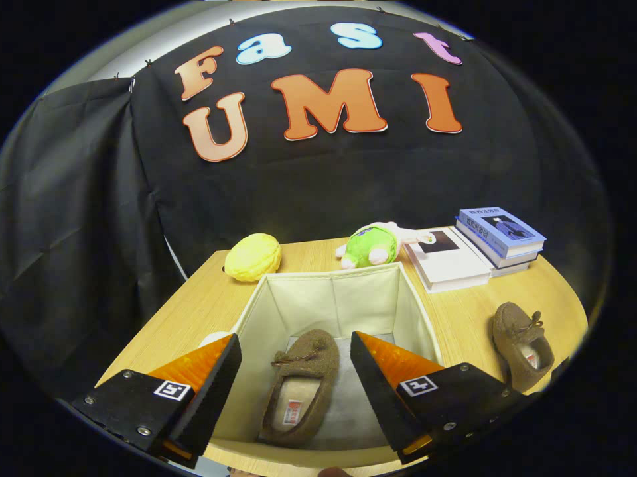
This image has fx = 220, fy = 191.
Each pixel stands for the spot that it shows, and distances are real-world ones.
Euclidean point (393, 272)–point (419, 264):
266 millimetres
point (267, 196) distance from lens:
789 millimetres
depth to point (419, 264):
480 millimetres
farther of point (308, 126) and point (393, 272):
point (308, 126)
point (423, 136) camera range:
638 millimetres
measured depth of point (343, 173):
732 millimetres
